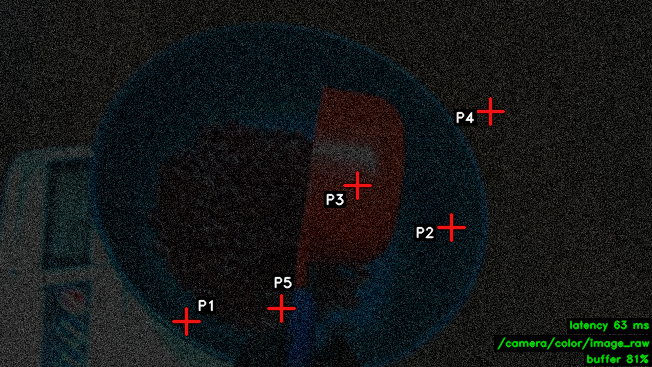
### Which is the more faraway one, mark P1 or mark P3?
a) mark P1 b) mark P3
a

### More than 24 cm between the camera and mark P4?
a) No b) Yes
b

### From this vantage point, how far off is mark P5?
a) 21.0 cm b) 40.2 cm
a

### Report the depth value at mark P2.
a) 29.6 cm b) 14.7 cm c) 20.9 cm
c

